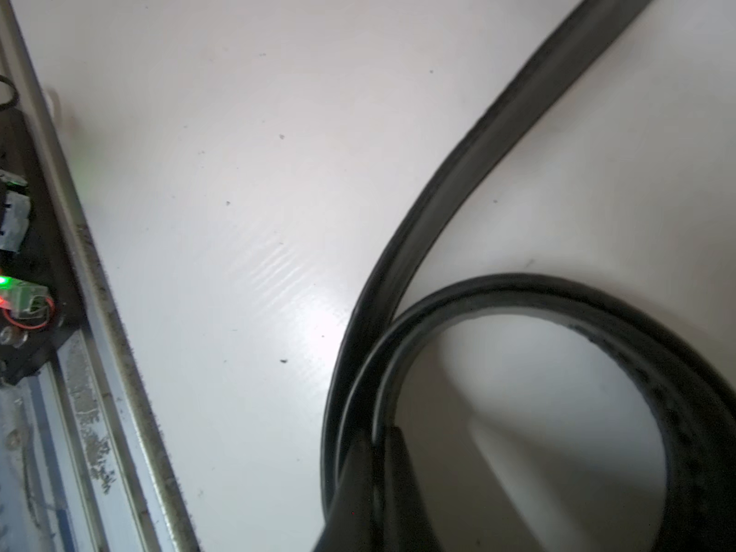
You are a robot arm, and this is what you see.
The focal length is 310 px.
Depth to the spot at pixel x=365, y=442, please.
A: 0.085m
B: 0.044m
A: 0.085m

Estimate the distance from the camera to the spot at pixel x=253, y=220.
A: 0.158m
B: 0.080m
A: 0.158m

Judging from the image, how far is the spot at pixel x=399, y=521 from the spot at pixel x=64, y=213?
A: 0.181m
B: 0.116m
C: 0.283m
C: 0.283m

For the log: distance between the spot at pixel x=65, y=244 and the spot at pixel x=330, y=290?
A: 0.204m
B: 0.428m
A: 0.204m

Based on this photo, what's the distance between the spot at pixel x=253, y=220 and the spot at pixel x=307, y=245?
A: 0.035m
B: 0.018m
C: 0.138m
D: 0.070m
A: 0.035m

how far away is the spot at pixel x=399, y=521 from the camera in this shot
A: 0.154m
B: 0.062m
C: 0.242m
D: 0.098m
B: 0.062m

